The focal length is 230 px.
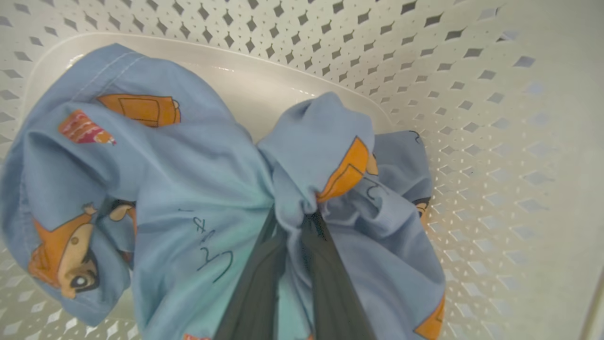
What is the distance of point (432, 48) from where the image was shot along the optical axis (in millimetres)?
99

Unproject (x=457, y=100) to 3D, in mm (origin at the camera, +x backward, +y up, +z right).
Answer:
(-112, 32, 78)

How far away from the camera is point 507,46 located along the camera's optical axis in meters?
0.079

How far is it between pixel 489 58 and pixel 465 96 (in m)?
0.022

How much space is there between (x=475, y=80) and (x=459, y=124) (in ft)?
0.088

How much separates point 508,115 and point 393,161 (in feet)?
0.198

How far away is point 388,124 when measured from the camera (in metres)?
0.156

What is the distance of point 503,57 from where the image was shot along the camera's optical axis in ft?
0.272

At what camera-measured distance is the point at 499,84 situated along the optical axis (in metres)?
0.092

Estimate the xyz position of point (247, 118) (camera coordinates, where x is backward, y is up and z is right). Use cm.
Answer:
(-14.7, 3.0, -3.4)

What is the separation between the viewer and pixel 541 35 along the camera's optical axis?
69mm

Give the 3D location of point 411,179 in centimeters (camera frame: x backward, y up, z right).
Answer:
(-13.8, -0.9, 6.7)

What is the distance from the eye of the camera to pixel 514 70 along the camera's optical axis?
0.275ft

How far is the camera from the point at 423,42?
97mm

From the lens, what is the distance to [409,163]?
142 millimetres
